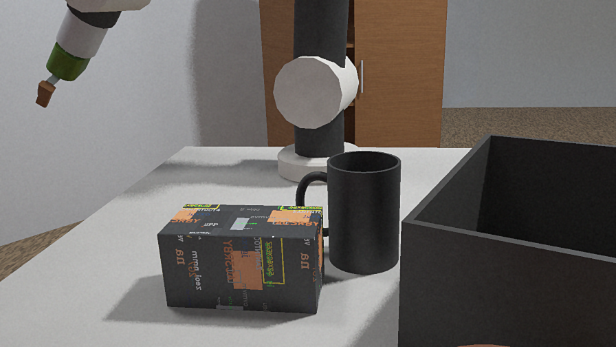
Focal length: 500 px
Distance from the mug at pixel (360, 210) to the box at pixel (244, 257)?
Answer:
4.8 in
Tell me the distance from the camera to the box at pixel (244, 257).
Answer:
17.1 in
Looking at this photo, what's the depth of the mug at pixel (360, 210)?
Answer:
19.0 in
Guess how far pixel (124, 24) is from the lens.
Answer:
95.9 in
Pixel (217, 312) or pixel (493, 160), farther from camera?
Answer:
Pixel (493, 160)
Please give distance of pixel (188, 190) from pixel (441, 316).
Answer:
19.7 in
